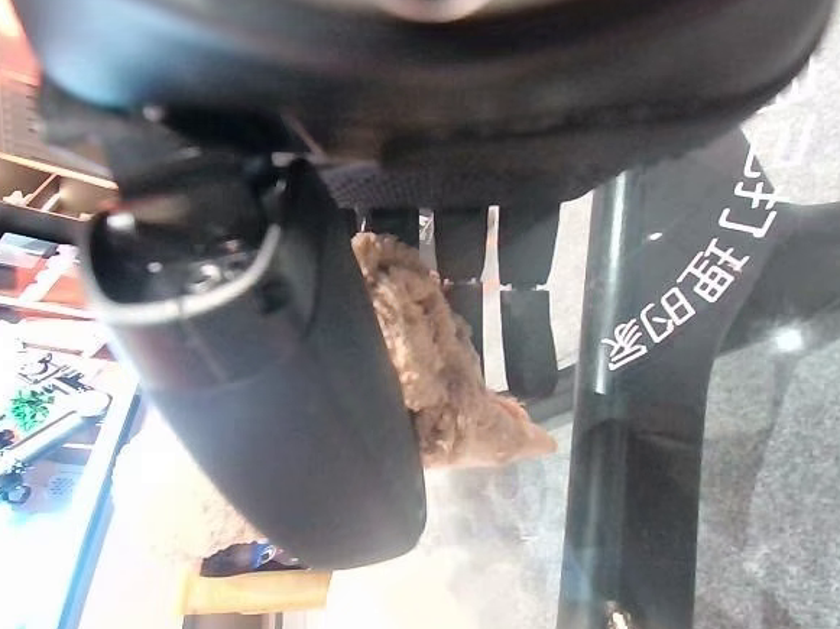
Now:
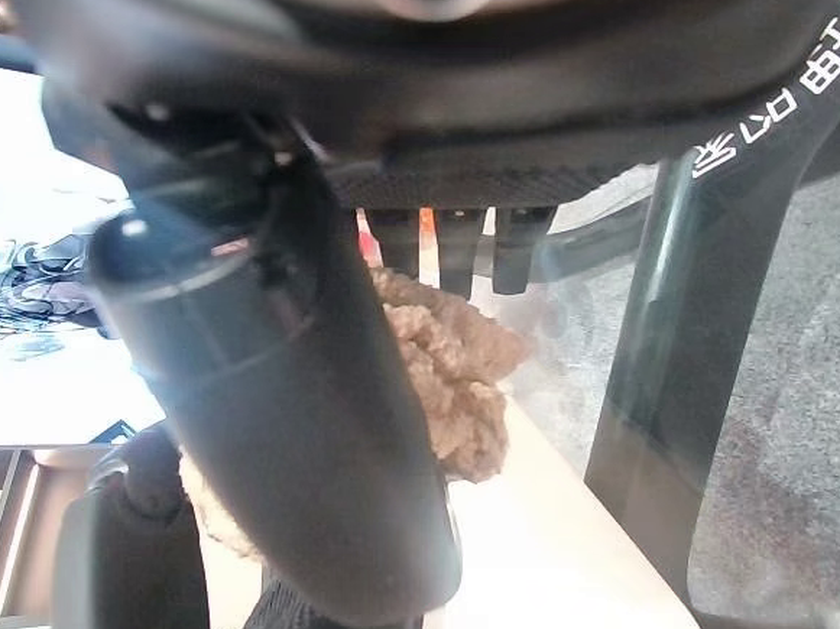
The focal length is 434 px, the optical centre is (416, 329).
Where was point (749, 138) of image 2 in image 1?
[656, 338]
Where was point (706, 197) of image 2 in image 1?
[626, 386]
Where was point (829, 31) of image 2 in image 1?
[711, 248]
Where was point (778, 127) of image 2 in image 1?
[682, 328]
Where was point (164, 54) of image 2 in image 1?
on the gripper
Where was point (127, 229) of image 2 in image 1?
moved
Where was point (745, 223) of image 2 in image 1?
[669, 415]
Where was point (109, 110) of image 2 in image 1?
on the gripper
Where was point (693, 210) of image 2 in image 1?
[617, 399]
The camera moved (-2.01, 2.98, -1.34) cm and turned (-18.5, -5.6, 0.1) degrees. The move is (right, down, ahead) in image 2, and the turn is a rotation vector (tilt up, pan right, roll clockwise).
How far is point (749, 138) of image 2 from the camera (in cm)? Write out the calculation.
In image 1: (656, 338)
Lens distortion: small
With the camera's turn undone = (656, 338) rotated by (18.5, 5.6, -0.1) degrees = (729, 189)
Parallax in y = 189 - 138 = 51 px
Pixels from centre = 189 - 329 = -140 px
Depth = (focal length * move down - pixels from centre * move ahead) / parallax = (434 * 2.98 - (-140) * (-1.34)) / 51 = (1293.32 - 187.6) / 51 = 1105.72 / 51 = 21.7 cm
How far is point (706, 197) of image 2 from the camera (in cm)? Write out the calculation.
In image 1: (626, 386)
Lens distortion: small
With the camera's turn undone = (626, 386) rotated by (18.5, 5.6, -0.1) degrees = (684, 243)
Parallax in y = 243 - 197 = 46 px
Pixels from centre = 243 - 329 = -86 px
Depth = (focal length * move down - pixels from centre * move ahead) / parallax = (434 * 2.98 - (-86) * (-1.34)) / 46 = (1293.32 - 115.24) / 46 = 1178.08 / 46 = 25.6 cm
